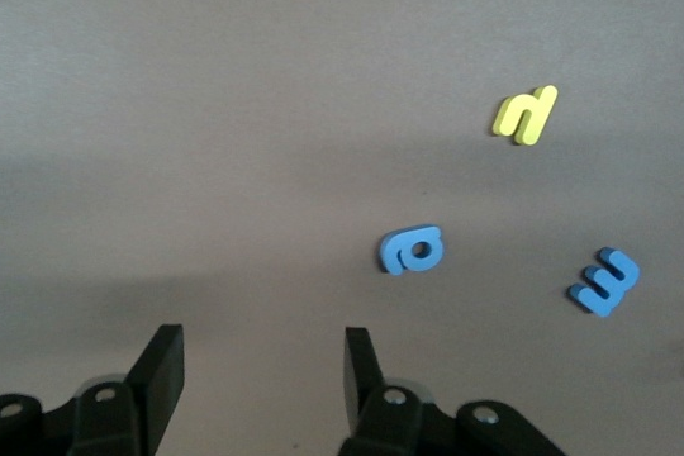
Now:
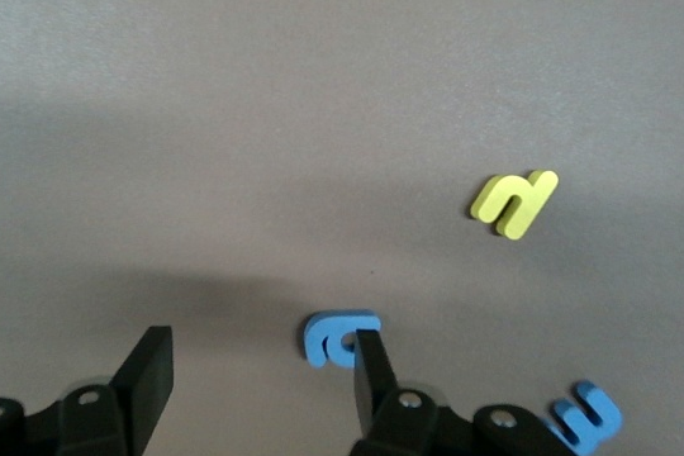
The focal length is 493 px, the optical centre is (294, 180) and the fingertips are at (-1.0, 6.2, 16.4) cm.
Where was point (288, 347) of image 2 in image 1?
[368, 266]
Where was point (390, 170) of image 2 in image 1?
[424, 109]
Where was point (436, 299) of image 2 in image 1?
[479, 204]
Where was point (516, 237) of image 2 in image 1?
[532, 143]
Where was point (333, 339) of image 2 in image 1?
[405, 251]
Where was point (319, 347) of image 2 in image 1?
[396, 260]
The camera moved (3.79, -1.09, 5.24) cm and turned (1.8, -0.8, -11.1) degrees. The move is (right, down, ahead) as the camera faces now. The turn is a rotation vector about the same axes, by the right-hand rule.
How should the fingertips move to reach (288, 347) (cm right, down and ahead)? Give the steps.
Match in image 1: (368, 266)
Lens distortion: small
Corrected for the turn = (368, 266) rotated by (-1.8, 0.8, 11.1) degrees = (356, 296)
Parallax in x = 356 − 288 = 68 px
Pixels from centre = 356 − 294 = 62 px
Depth = (focal length × move right − pixels from centre × move ahead) ÷ parallax = (493 × 3.79 − 62 × 5.24) ÷ 68 = (1868.47 − 324.88) ÷ 68 = 1543.59 ÷ 68 = 22.7 cm
Right of the camera = (x − centre x) × depth ÷ focal length = (288 − 294) × 22.7 ÷ 493 = -0.3 cm
Down from the camera = (y − centre y) × depth ÷ focal length = (347 − 180) × 22.7 ÷ 493 = 7.7 cm
From the fingertips = (right, down, depth) − fingertips = (-0.3, 7.7, 22.7) − (-1.0, 6.2, 16.4) = (0.7, 1.5, 6.3) cm
Is that point where the fingertips would close? no
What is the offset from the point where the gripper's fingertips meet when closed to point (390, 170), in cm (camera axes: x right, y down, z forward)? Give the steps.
Match in image 1: (424, 109)
Lens distortion: small
Corrected for the turn = (424, 109) rotated by (-1.8, 0.8, 11.1) degrees = (441, 151)
Parallax in x = 441 − 390 = 51 px
Pixels from centre = 441 − 294 = 147 px
Depth = (focal length × move right − pixels from centre × move ahead) ÷ parallax = (493 × 3.79 − 147 × 5.24) ÷ 51 = (1868.47 − 770.28) ÷ 51 = 1098.19 ÷ 51 = 21.5 cm
Right of the camera = (x − centre x) × depth ÷ focal length = (390 − 294) × 21.5 ÷ 493 = 4.2 cm
Down from the camera = (y − centre y) × depth ÷ focal length = (170 − 180) × 21.5 ÷ 493 = -0.4 cm
From the fingertips = (right, down, depth) − fingertips = (4.2, -0.4, 21.5) − (-1.0, 6.2, 16.4) = (5.2, -6.6, 5.1) cm
Is that point where the fingertips would close? no
